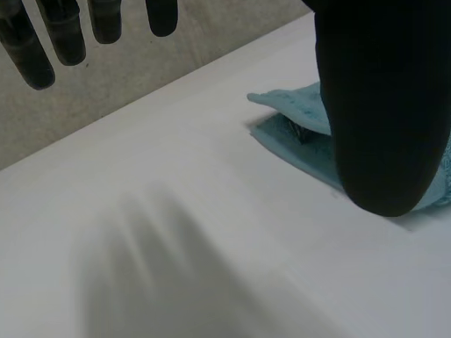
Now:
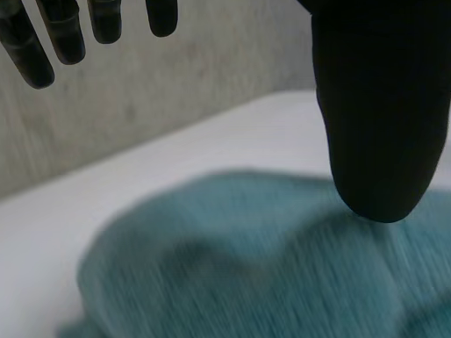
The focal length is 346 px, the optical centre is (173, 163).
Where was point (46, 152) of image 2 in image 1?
[205, 36]
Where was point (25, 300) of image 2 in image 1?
[236, 119]
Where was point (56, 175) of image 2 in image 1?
[214, 57]
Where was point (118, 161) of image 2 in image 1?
[268, 38]
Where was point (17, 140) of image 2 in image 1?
[183, 26]
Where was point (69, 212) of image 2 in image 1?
[241, 74]
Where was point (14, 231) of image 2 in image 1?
[200, 92]
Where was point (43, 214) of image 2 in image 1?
[218, 80]
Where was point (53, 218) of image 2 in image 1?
[229, 80]
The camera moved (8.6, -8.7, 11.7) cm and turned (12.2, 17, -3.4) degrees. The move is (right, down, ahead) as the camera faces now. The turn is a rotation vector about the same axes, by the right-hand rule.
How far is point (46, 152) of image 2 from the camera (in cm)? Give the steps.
Same point in image 1: (205, 36)
Lens distortion: small
Corrected for the turn = (205, 36) rotated by (-12.2, -17, 3.4) degrees = (107, 113)
Shift in x = 107 - 46 = 61 px
Pixels from centre = 107 - 173 = -66 px
Depth = (focal length * move right - pixels from centre * move ahead) / shift = (346 * 8.6 - (-66) * 11.7) / 61 = (2975.6 - (-772.2)) / 61 = 3747.8 / 61 = 61.4 cm
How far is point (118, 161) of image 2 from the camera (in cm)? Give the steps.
Same point in image 1: (268, 38)
Lens distortion: small
Corrected for the turn = (268, 38) rotated by (-12.2, -17, 3.4) degrees = (165, 122)
Shift in x = 165 - 118 = 47 px
Pixels from centre = 165 - 173 = -8 px
Depth = (focal length * move right - pixels from centre * move ahead) / shift = (346 * 8.6 - (-8) * 11.7) / 47 = (2975.6 - (-93.6)) / 47 = 3069.2 / 47 = 65.3 cm
